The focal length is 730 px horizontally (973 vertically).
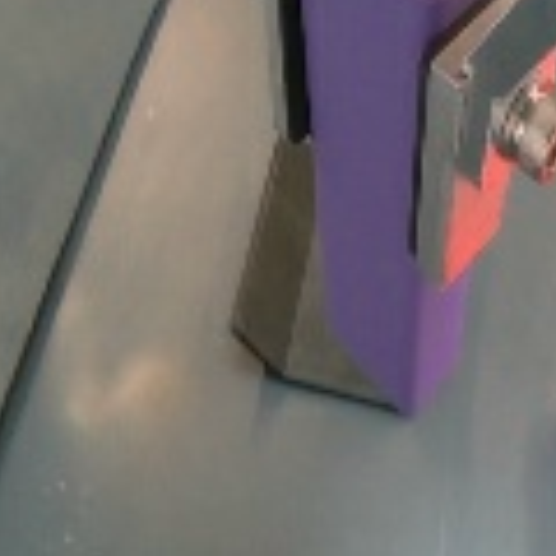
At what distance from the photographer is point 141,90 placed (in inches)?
20.61

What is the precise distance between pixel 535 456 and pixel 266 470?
15.2 centimetres

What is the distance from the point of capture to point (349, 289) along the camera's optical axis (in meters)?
0.19

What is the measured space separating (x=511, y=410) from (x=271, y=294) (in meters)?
0.15

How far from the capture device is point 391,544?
38.1cm

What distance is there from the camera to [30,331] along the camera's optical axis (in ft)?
1.43

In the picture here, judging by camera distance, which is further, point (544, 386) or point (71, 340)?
point (71, 340)

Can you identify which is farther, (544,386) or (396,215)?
(544,386)

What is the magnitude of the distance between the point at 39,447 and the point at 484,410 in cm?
25.2

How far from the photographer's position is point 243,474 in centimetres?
40.1

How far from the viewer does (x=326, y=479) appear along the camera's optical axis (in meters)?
0.40

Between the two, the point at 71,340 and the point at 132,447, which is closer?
the point at 132,447

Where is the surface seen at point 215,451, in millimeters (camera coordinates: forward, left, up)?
(408, 34, -73)

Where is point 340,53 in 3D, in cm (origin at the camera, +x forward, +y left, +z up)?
(13.8, -1.2, 3.2)

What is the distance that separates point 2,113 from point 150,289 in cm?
11.7

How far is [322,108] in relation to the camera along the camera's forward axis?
153 mm

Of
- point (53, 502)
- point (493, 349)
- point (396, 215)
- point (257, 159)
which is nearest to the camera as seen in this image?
point (396, 215)

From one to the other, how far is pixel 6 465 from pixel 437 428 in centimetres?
24.0

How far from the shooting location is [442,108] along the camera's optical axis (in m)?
0.12

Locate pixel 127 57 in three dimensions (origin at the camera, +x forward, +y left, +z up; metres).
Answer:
(0.522, 0.104, 0.115)

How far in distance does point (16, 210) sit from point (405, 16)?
368 millimetres

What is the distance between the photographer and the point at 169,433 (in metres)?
0.41

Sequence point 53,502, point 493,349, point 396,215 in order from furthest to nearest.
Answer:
point 493,349 > point 53,502 > point 396,215
